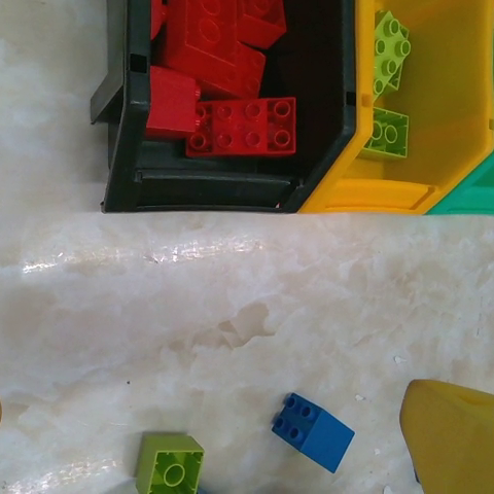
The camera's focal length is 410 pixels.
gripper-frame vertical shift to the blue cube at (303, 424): Down 15.3 centimeters.
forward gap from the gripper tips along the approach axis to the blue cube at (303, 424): 12.4 centimeters.
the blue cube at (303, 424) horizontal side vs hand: Right.
